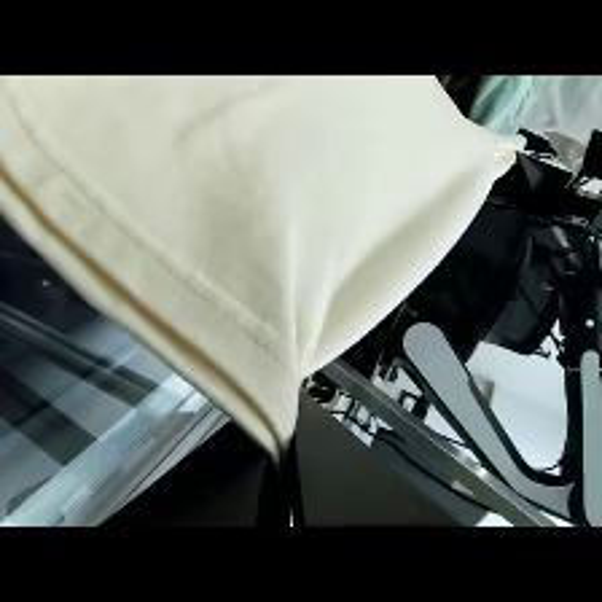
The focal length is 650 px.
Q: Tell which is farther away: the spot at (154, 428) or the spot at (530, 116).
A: the spot at (530, 116)
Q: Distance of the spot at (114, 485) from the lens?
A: around 439 millimeters
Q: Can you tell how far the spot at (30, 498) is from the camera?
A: around 348 millimeters
